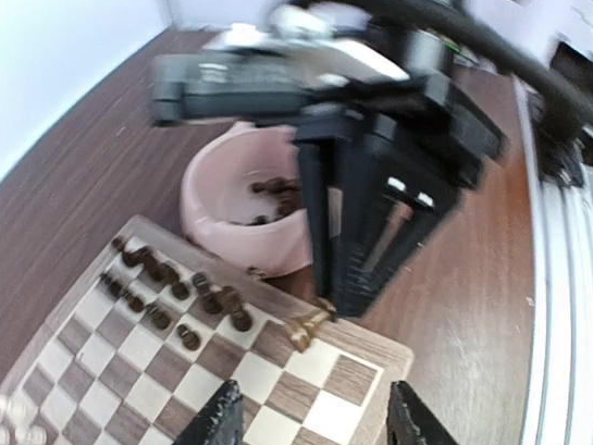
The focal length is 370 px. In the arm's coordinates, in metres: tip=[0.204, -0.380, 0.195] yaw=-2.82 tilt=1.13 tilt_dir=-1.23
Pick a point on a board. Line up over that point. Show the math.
Board: at (112, 385)
Where the gripper would land: (323, 440)
Gap right in the picture ≈ -0.163 m
Gap up in the picture ≈ 0.025 m
Picture right, in the arm's axes = (cos(yaw), sin(yaw)) = (cos(-2.82), sin(-2.82)) = (-0.949, -0.316)
Picture up, in the arm's axes = (-sin(yaw), cos(yaw)) = (0.316, -0.949)
Move = gap right * picture right + gap up * picture up = -0.163 * (-0.949, -0.316) + 0.025 * (0.316, -0.949) = (0.163, 0.028) m
Target = tip + move = (0.204, -0.380) + (0.163, 0.028) = (0.367, -0.352) m
Distance to move = sqrt(0.163^2 + 0.028^2) = 0.165 m
Lined up already (within 0.02 m)? 0.165 >= 0.02, so no
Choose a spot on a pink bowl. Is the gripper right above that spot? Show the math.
Pink bowl: at (248, 155)
Where the gripper would land: (323, 440)
Gap right in the picture ≈ -0.078 m
Gap up in the picture ≈ 0.272 m
Picture right, in the arm's axes = (cos(yaw), sin(yaw)) = (cos(-2.82), sin(-2.82)) = (-0.949, -0.316)
Picture up, in the arm's axes = (-sin(yaw), cos(yaw)) = (0.316, -0.949)
Move = gap right * picture right + gap up * picture up = -0.078 * (-0.949, -0.316) + 0.272 * (0.316, -0.949) = (0.160, -0.233) m
Target = tip + move = (0.204, -0.380) + (0.160, -0.233) = (0.364, -0.613) m
Distance to move = sqrt(0.160^2 + (-0.233)^2) = 0.283 m
Lined up (within 0.02 m)? 0.283 >= 0.02, so no
